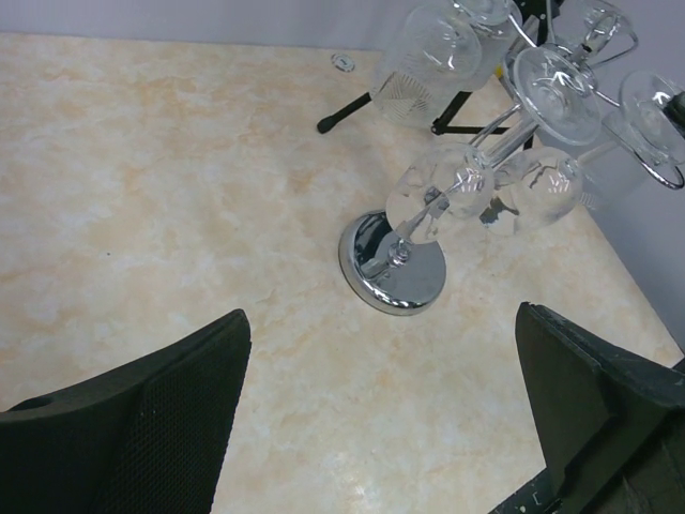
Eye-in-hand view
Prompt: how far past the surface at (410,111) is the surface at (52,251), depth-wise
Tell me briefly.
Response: 0.092 m behind.

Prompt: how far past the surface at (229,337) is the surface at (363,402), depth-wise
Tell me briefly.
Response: 0.367 m behind.

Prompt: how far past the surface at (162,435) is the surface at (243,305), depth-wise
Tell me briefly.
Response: 0.412 m behind.

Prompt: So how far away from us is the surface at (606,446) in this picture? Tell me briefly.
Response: Around 0.085 m.

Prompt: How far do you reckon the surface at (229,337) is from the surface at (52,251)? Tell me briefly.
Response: About 0.414 m, straight-line.

